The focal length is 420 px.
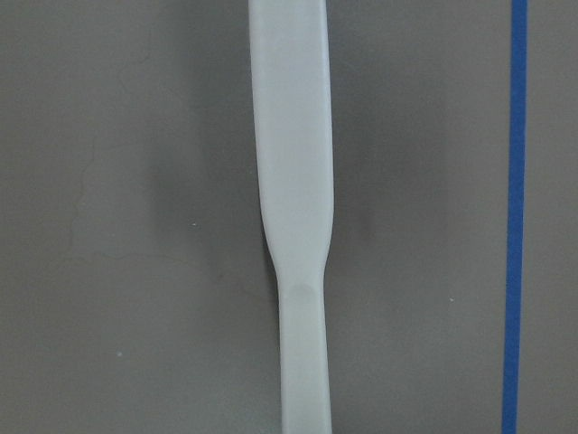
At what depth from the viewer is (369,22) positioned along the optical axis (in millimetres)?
258

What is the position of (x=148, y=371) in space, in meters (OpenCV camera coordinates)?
(-0.093, 0.103, 0.276)

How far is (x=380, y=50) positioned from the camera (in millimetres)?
259

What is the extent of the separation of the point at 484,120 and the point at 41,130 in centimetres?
27.9

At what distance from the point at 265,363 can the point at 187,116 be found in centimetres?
16.7

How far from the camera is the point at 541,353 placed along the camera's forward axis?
0.902ft

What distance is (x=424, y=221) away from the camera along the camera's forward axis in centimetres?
26.8

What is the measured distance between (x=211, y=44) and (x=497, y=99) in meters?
0.181

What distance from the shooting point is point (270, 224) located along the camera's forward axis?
0.216 m

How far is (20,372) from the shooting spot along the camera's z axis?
0.276m

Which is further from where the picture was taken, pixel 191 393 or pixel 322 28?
pixel 191 393

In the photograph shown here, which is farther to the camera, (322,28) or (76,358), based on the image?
(76,358)

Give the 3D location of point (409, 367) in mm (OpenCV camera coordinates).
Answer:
(79, 100, 275)

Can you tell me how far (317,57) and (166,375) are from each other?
0.218 m

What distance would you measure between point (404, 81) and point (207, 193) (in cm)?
14.2

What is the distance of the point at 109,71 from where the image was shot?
260mm

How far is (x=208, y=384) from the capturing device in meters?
0.276

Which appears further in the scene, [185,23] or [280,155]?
[185,23]

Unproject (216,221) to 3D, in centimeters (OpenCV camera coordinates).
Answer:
(-4.7, 0.4, 26.8)

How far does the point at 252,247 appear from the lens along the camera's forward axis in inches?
10.58

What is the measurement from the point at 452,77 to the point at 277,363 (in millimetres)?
215
